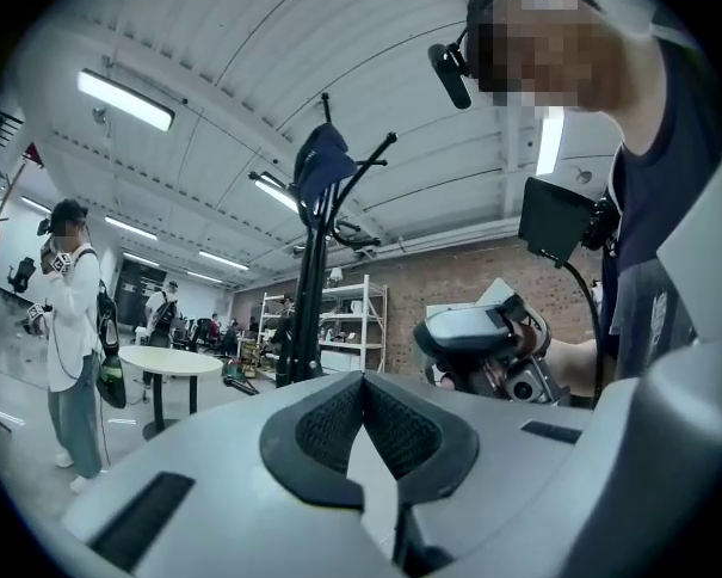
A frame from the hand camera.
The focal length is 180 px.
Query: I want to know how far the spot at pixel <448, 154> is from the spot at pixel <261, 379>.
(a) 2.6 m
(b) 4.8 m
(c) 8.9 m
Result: (b)
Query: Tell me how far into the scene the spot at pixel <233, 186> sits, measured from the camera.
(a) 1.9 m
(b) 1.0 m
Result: (a)
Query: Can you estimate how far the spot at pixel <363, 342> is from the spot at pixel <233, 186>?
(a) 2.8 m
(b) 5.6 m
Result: (a)
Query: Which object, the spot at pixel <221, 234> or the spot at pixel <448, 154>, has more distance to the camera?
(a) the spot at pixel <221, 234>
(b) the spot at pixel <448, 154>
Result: (a)
